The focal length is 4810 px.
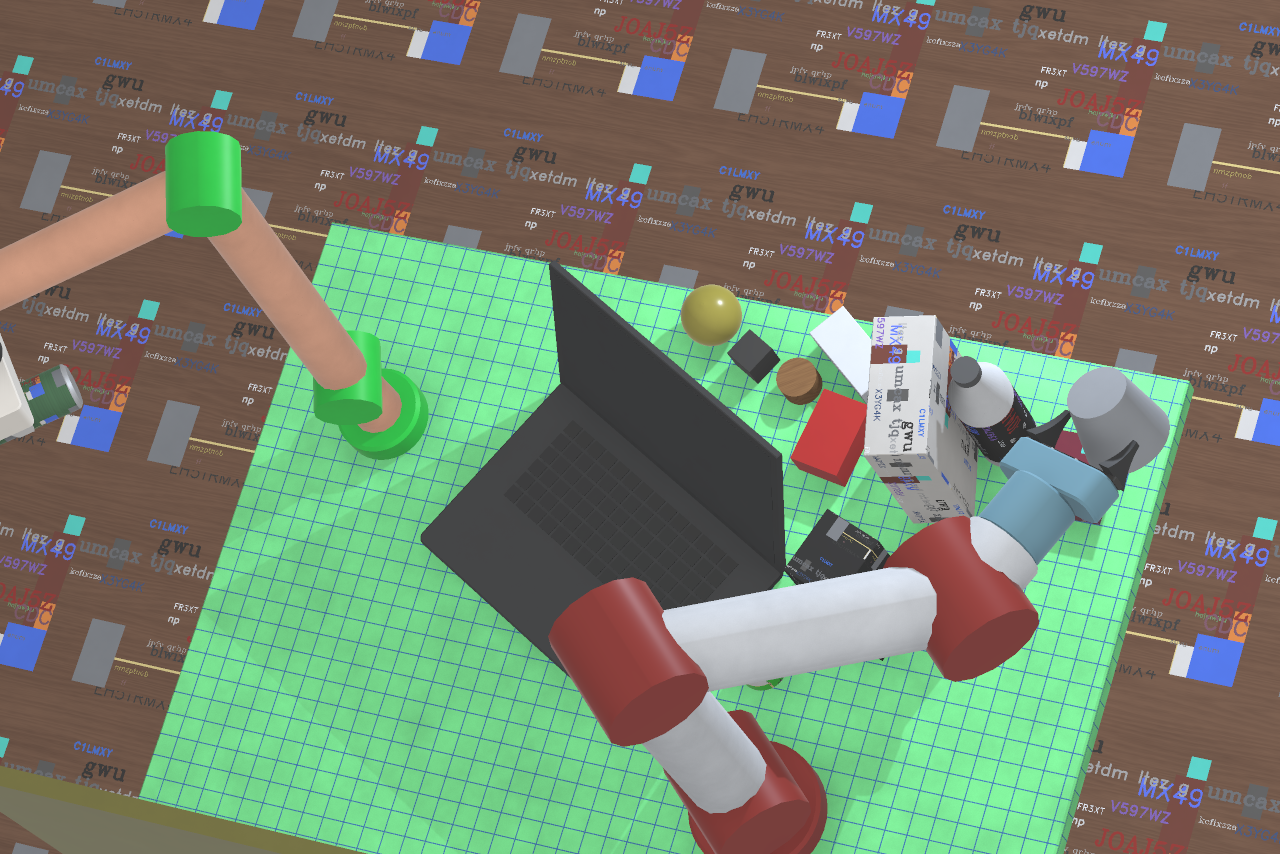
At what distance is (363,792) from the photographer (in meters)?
5.163

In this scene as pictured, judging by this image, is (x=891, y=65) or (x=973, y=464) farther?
(x=891, y=65)

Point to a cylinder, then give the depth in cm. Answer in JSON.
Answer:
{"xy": [799, 381], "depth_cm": 515.2}

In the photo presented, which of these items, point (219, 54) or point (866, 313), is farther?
point (219, 54)

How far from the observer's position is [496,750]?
5.134 meters

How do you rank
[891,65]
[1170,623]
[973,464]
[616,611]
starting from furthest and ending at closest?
[891,65] > [1170,623] > [973,464] > [616,611]

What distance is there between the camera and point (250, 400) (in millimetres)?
6273

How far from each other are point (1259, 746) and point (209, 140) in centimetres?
166.3

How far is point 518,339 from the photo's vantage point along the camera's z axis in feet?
17.388

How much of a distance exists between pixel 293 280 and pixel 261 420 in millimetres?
1351

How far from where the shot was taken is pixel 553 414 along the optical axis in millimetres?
5241

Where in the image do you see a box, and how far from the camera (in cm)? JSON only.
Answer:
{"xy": [918, 420], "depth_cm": 489.0}

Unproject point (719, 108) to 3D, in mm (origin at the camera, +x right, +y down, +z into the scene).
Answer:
(103, -412, 6219)

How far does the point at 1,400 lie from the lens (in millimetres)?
5074

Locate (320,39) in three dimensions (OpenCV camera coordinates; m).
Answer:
(-0.428, -0.519, 6.435)

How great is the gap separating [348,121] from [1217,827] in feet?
5.081

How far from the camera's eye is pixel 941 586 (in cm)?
460.4

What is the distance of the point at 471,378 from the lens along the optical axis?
17.388 ft

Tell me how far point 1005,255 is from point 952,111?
8.54 inches
